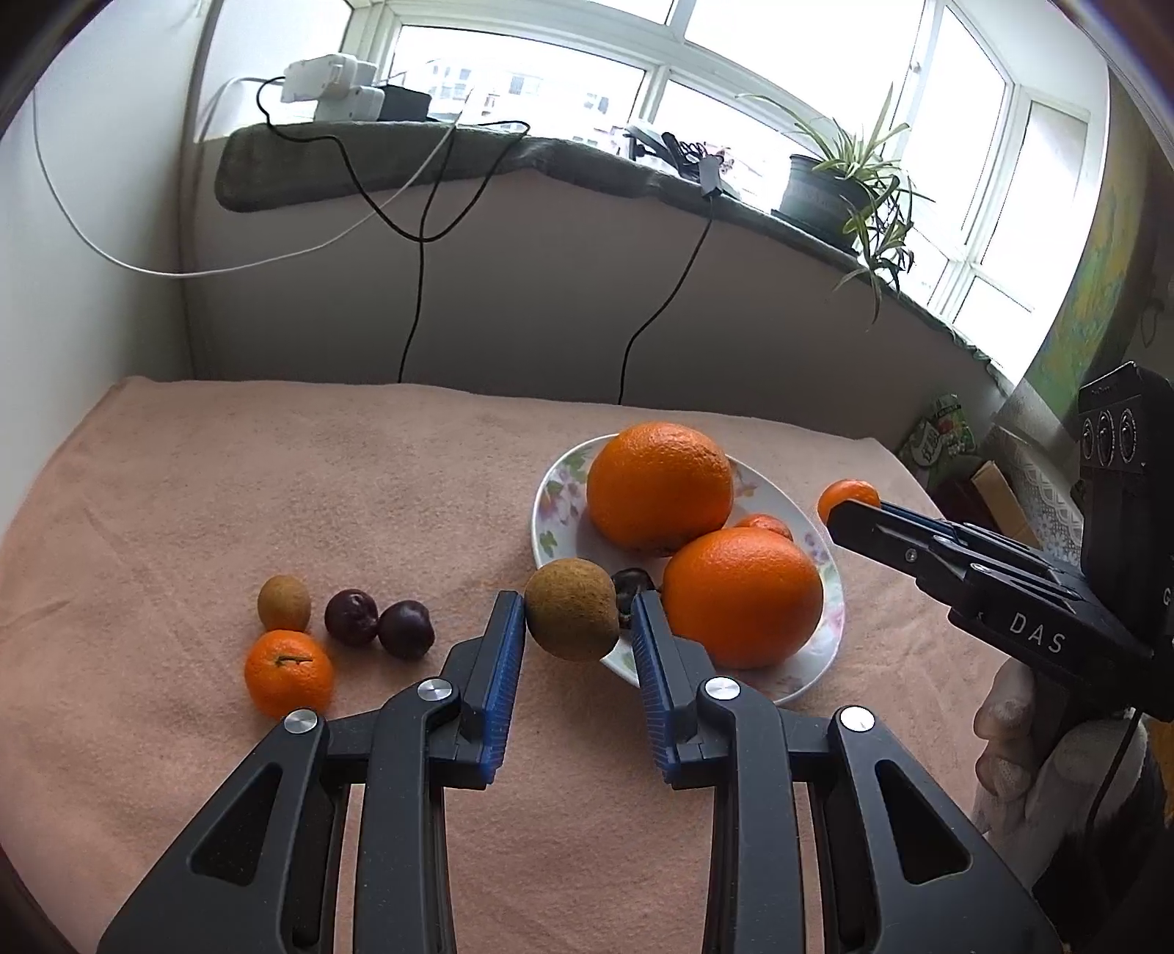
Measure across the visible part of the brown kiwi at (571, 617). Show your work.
Actual size: about 2.9 cm
Endpoints: (566, 558), (576, 662)
Apparent size = sqrt((576 - 566)^2 + (662 - 558)^2) = 104 px
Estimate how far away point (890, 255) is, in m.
0.348
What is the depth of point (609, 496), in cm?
20.6
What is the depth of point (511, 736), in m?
0.157
